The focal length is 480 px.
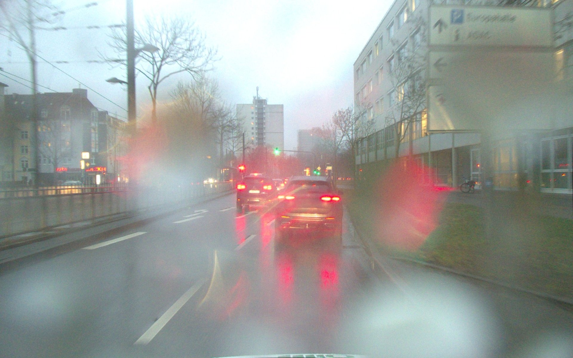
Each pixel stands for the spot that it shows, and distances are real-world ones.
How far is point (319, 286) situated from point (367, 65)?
5295 mm

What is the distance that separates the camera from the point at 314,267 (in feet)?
39.7

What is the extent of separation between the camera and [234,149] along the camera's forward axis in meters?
63.0

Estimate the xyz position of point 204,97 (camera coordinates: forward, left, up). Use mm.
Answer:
(36485, 6592, 5651)

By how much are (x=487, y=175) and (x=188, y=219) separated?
19.2 meters

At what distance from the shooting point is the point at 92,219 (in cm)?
1353

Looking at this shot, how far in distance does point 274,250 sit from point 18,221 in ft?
18.7

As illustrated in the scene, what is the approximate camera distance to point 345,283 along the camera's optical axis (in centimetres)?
1199

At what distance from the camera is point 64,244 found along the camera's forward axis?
10015 mm

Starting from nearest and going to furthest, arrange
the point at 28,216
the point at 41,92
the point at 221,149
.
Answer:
the point at 28,216 < the point at 41,92 < the point at 221,149

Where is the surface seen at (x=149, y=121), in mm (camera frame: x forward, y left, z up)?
(23250, 6823, 2519)

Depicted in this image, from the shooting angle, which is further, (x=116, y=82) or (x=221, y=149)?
(x=221, y=149)

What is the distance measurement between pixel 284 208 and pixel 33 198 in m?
5.67

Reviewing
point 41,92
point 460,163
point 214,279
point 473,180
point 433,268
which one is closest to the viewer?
point 214,279

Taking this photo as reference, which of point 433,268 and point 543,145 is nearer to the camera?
point 433,268

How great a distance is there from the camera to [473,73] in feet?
32.7

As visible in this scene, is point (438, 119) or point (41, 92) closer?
point (438, 119)

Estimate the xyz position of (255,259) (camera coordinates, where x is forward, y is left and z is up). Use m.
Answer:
(12.10, 0.88, -2.00)

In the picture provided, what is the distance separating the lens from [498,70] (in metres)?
9.93

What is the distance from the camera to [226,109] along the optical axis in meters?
37.6

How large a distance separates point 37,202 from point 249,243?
4.76 metres

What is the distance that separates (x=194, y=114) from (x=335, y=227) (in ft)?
86.3

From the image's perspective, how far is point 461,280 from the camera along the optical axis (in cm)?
729
